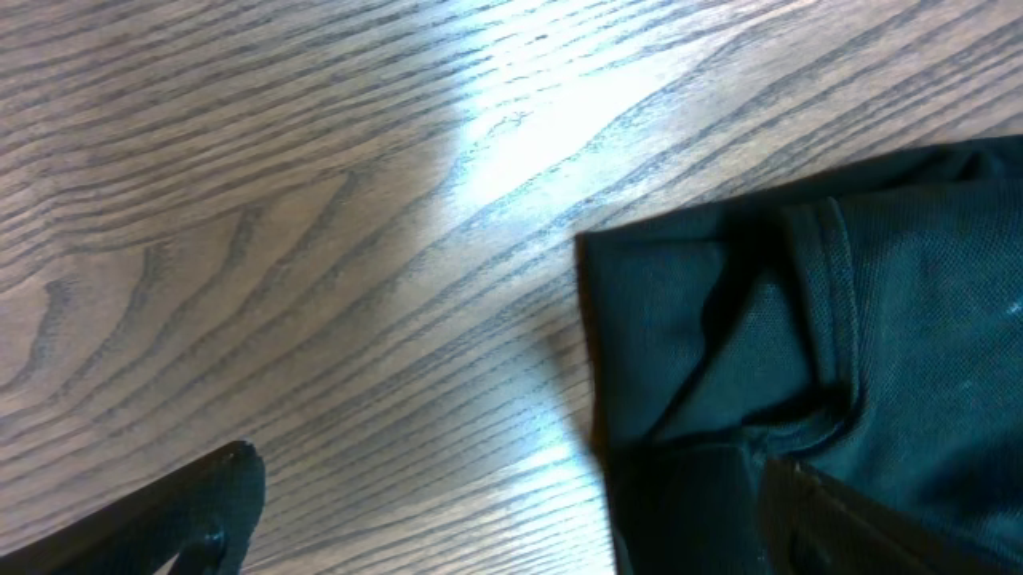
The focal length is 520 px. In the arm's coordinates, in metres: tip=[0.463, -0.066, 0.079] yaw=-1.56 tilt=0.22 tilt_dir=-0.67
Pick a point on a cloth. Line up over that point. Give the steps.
Cloth: pixel (804, 305)
Going straight down, the gripper lands at: (476, 317)
Gap right in the image ≈ 0.085 m
Gap up in the image ≈ 0.016 m
Image right, in the arm's axes = (cos(yaw), sin(yaw)) = (cos(-1.56), sin(-1.56)) = (0.011, -1.000)
Image up, in the arm's axes = (-sin(yaw), cos(yaw)) = (1.000, 0.011)
Move = gap right × image right + gap up × image up = 0.085 × (0.011, -1.000) + 0.016 × (1.000, 0.011) = (0.017, -0.085) m
Target = tip + move = (0.463, -0.066) + (0.017, -0.085) = (0.480, -0.151) m
Distance to move = √(0.017² + (-0.085)²) = 0.087 m
Lined up before the move (within 0.02 m)? 0.087 ≥ 0.02, so no
